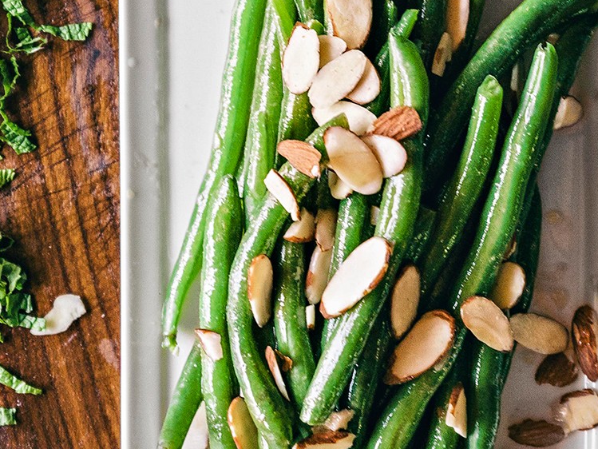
Prompt: Range to the toasted almond slice @ (349, 4)? Answer in centimetres.
Response: 32.9

